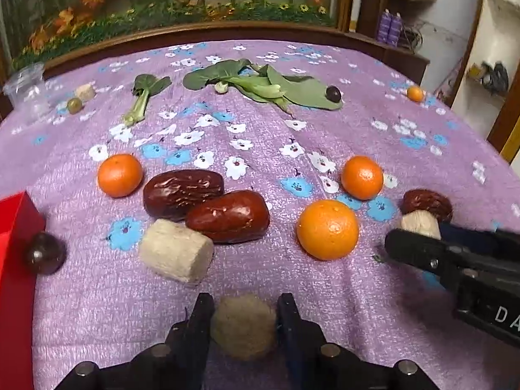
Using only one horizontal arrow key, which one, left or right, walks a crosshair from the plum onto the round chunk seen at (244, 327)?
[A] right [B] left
[A]
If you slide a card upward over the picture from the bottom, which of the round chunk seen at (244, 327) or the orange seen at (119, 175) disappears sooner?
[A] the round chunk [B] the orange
[A]
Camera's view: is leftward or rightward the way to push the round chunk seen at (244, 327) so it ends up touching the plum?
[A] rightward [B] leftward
[B]
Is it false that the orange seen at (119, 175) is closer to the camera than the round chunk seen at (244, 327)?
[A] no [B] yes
[B]
